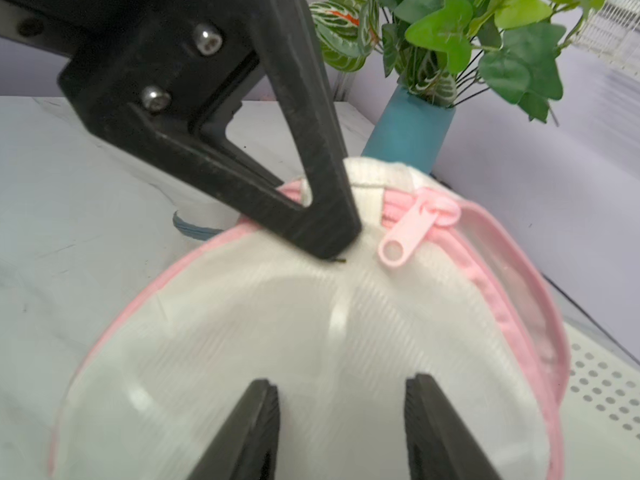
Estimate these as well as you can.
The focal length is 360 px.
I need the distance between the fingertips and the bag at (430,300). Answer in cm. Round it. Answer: 3 centimetres.
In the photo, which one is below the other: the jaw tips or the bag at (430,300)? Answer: The jaw tips.
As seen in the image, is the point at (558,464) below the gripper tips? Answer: Yes.
